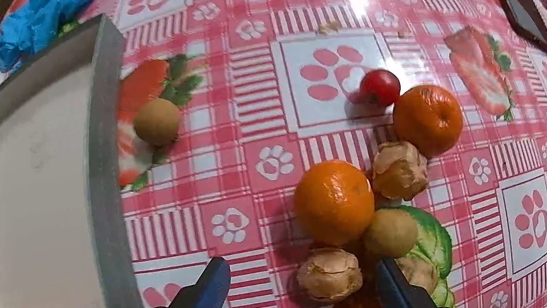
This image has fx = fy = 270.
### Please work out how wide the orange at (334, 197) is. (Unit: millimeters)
35 mm

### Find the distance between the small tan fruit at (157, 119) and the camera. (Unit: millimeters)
120 mm

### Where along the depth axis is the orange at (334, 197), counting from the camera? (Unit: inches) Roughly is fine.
4 in

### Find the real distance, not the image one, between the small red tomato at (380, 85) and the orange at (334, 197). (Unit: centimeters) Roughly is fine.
7 cm

